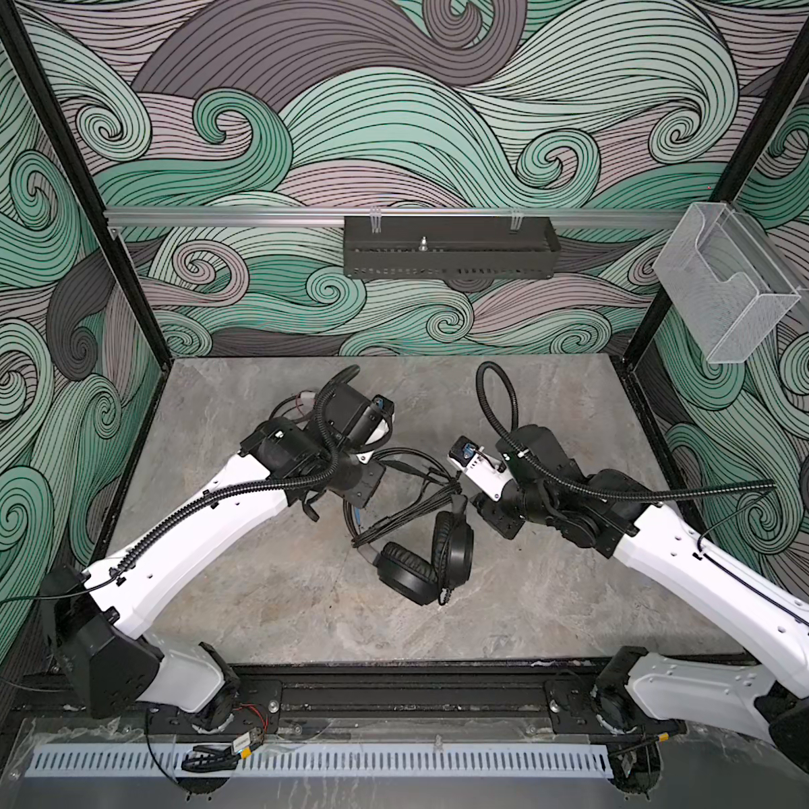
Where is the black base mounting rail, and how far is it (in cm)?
(403, 710), 76.1 cm
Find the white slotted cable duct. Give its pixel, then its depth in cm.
(42, 761), 70.6 cm
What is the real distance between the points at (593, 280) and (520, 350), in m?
0.24
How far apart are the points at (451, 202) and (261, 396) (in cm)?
60.6
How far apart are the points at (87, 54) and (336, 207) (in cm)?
46.2
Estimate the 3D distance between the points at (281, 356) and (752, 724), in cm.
108.7
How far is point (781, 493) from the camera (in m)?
0.83
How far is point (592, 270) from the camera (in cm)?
110.3
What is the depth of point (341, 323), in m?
1.20
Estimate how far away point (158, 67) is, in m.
0.80
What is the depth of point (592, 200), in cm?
97.9
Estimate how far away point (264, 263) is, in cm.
107.7
